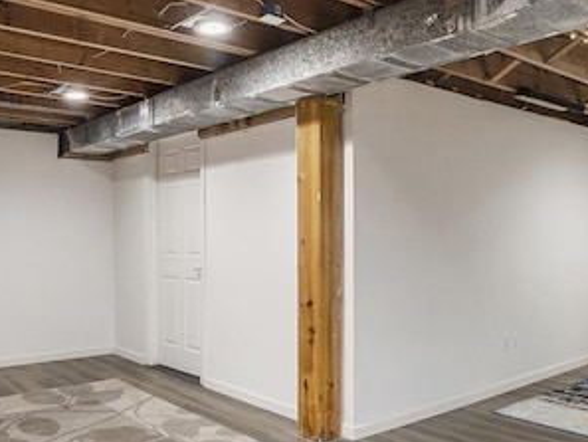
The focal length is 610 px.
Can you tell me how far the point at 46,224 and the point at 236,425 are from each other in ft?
11.4

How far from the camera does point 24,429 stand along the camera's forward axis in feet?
13.1

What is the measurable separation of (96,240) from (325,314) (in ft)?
12.3

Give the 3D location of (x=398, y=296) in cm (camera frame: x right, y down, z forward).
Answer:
(73, 55, 446)

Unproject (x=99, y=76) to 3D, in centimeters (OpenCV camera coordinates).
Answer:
(-152, -112, 464)

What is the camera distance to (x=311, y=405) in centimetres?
404

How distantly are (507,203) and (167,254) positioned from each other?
3238mm

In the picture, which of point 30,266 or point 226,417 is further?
point 30,266

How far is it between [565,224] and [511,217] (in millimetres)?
1081

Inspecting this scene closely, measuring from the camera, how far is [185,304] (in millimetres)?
5902

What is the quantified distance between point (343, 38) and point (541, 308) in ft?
12.0

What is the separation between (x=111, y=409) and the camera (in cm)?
456

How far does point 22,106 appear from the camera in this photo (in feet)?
17.3

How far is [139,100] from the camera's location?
532 centimetres

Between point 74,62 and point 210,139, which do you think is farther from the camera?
point 210,139

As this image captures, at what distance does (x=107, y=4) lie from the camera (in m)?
3.21

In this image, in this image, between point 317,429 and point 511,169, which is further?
point 511,169

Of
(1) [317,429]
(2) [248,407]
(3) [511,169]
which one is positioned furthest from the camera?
(3) [511,169]

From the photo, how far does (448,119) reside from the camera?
4.94 m

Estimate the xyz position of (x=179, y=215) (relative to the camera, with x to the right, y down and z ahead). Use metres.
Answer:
(-1.17, -0.05, 6.01)

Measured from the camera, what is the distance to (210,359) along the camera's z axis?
526 centimetres

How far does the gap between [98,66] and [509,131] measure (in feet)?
11.6

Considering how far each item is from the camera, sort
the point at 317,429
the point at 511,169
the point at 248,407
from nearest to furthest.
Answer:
the point at 317,429, the point at 248,407, the point at 511,169
